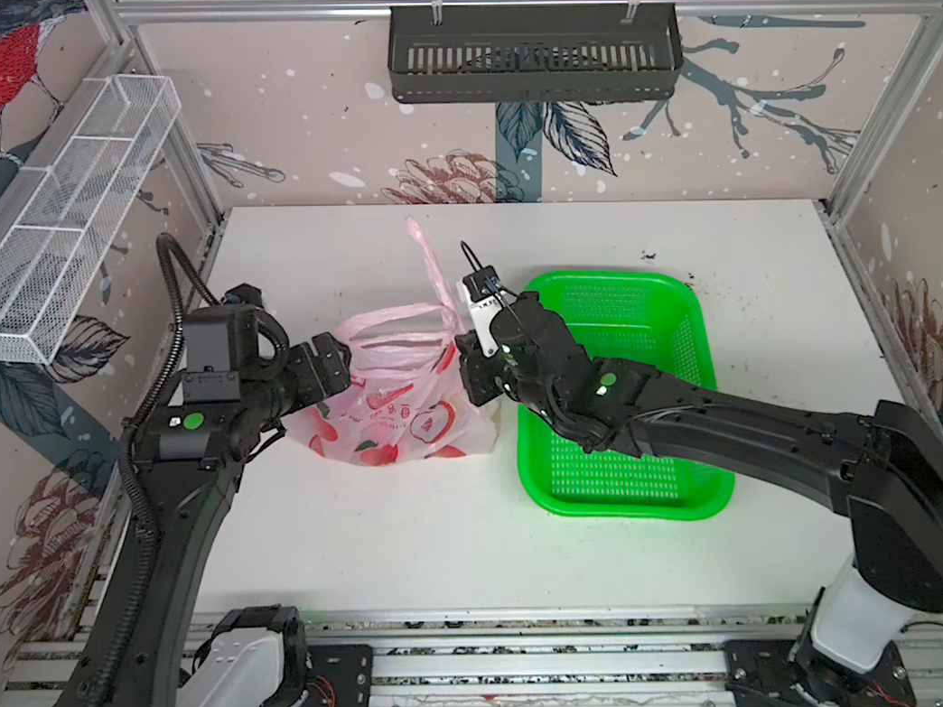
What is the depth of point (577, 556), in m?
0.848
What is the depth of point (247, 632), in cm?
64.0
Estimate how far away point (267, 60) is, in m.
1.057
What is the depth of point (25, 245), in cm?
75.1
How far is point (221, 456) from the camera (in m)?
0.518
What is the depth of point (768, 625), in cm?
80.9
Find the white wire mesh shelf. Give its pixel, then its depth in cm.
(62, 215), 81.0 cm
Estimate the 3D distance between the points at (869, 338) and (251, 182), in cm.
111.6
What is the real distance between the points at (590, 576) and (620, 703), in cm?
13.9
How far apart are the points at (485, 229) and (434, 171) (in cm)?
15.0
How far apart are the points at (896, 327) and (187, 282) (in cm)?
125.7
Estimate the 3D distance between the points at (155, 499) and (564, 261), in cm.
84.0
